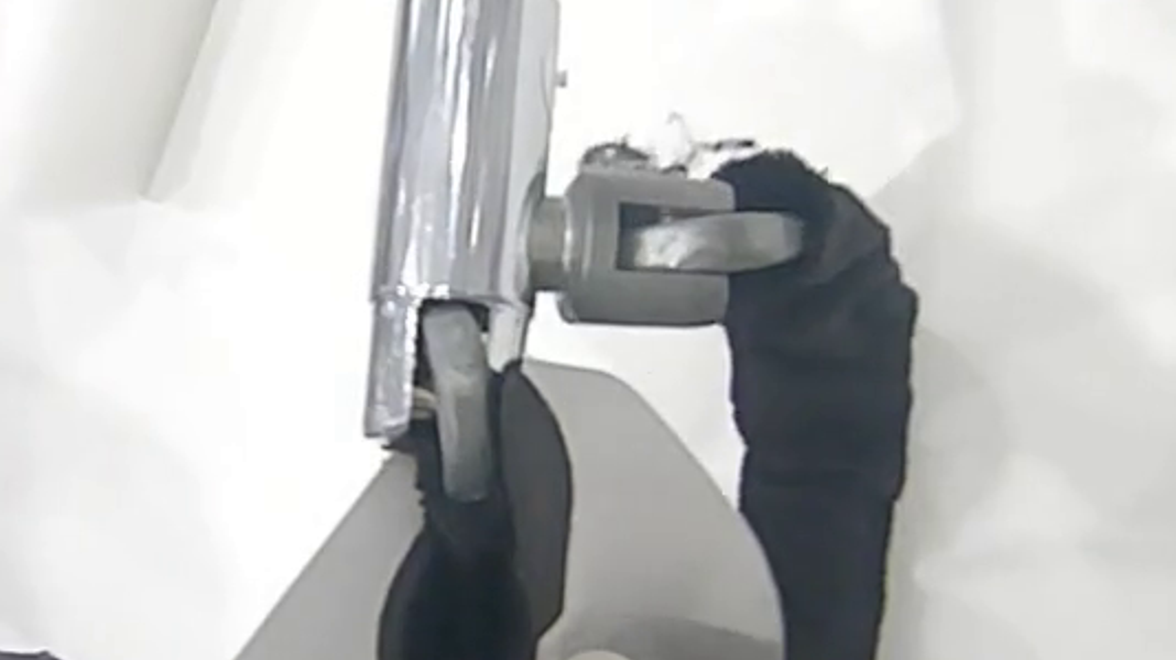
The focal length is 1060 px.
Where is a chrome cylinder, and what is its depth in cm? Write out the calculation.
Pixel: (470, 73)
Edge pixels: (381, 197), (534, 211)
Size in pixels = sqrt((534 - 381)^2 + (211 - 197)^2) = 154 px
Real size: about 1.7 cm
Distance = focal length * real size / size in pixels = 1060 * 1.7 / 154 = 11.7 cm
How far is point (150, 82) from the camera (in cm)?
28.4
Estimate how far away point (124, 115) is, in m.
0.286
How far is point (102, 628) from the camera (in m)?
0.399
